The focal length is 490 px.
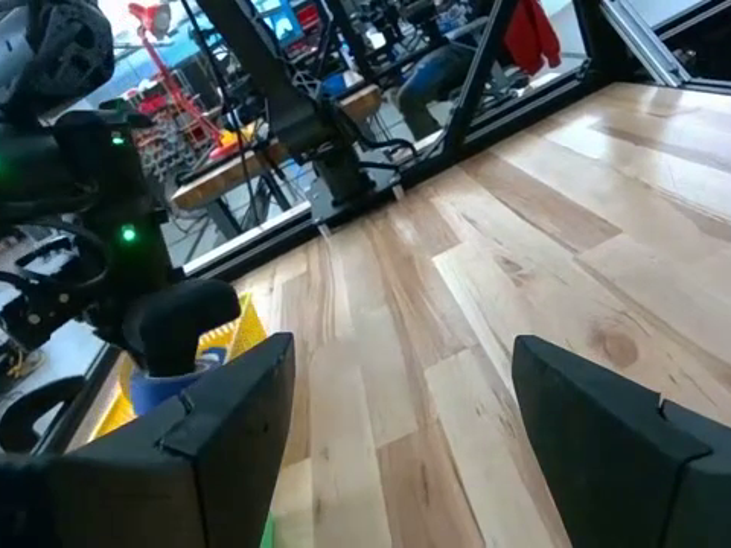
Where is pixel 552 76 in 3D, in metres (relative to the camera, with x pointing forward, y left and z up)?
(0.690, -0.263, 0.278)

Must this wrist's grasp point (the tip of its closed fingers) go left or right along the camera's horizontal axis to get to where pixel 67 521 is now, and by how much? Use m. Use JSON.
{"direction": "left", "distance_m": 0.034}

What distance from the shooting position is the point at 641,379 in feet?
0.837

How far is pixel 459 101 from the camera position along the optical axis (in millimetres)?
645

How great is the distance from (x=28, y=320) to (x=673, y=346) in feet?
1.191

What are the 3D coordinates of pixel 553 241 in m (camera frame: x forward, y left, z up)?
(0.403, -0.155, 0.027)

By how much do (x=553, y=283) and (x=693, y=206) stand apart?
11.8 centimetres

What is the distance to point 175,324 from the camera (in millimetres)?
283

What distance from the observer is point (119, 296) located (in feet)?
1.035

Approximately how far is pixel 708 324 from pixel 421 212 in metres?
0.357

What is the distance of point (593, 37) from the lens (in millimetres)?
611

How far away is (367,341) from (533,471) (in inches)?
7.40

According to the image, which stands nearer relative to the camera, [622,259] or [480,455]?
[480,455]

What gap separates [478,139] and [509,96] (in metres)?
0.111

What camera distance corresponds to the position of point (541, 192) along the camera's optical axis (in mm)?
484

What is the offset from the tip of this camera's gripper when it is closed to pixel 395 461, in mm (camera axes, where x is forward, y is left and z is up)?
(178, -6, -90)

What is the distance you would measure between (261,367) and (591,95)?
0.701 m

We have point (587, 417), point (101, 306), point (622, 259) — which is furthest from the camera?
point (622, 259)

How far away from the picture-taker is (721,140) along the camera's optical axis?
409mm

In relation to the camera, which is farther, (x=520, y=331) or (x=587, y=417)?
(x=520, y=331)

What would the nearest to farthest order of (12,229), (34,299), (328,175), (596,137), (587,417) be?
(587,417)
(12,229)
(34,299)
(596,137)
(328,175)

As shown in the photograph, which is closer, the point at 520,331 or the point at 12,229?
the point at 12,229

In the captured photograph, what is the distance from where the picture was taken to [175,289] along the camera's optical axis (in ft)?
0.982

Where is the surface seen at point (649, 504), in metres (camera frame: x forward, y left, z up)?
(0.062, -0.037, -0.030)

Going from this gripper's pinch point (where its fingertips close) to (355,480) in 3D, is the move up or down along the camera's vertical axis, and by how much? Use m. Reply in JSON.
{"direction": "down", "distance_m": 0.101}

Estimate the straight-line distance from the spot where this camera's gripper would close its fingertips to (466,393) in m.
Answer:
0.211

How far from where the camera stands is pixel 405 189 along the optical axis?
667 millimetres
